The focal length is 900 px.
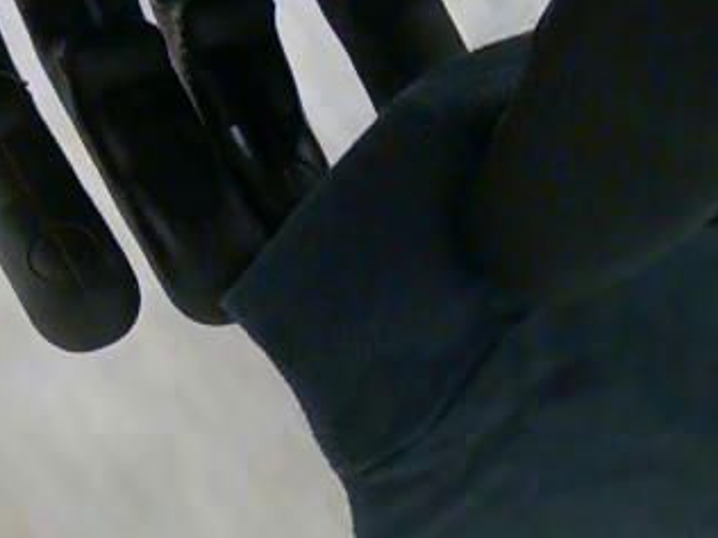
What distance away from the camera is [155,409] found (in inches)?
23.74

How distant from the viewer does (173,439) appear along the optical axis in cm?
59.9

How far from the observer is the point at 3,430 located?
58.4 cm

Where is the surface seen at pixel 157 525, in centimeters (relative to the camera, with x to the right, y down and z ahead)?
(-13.4, 17.2, 58.0)

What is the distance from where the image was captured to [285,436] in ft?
2.00

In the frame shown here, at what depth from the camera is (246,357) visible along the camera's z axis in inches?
24.57

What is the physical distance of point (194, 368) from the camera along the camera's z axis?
0.62 m

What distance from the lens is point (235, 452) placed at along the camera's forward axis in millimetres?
602

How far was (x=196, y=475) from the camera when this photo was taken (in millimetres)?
594

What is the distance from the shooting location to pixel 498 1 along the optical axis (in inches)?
29.27
